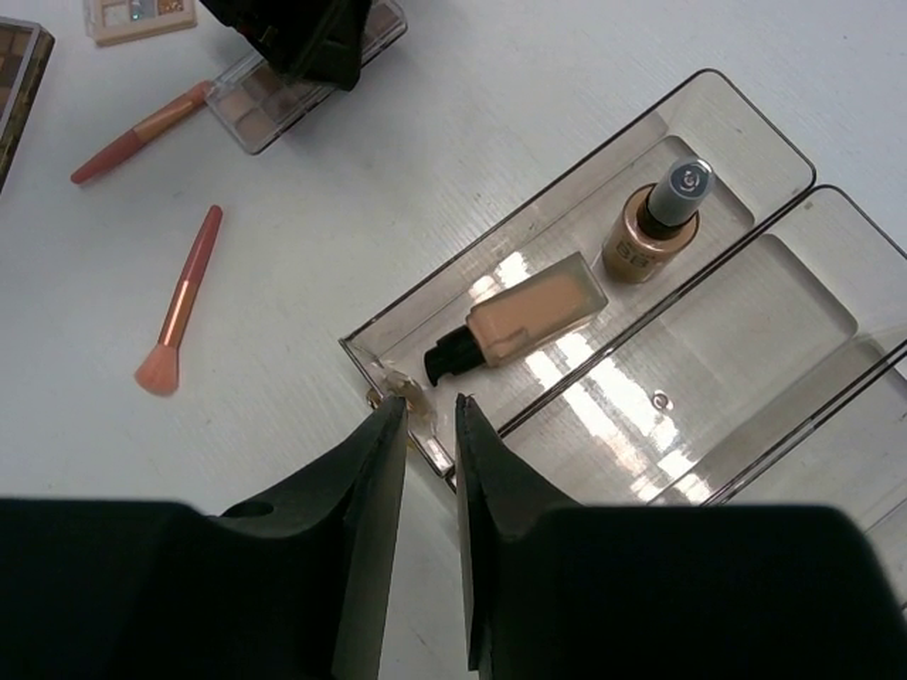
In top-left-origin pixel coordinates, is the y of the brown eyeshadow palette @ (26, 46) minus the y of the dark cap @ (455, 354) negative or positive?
negative
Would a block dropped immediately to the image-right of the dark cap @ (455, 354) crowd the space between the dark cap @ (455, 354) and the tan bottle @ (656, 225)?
yes
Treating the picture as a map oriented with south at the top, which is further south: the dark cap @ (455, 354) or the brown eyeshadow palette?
the brown eyeshadow palette
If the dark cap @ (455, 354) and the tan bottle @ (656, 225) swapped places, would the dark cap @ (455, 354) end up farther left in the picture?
no
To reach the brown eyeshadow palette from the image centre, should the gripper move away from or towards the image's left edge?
towards
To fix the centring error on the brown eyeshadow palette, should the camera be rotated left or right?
left
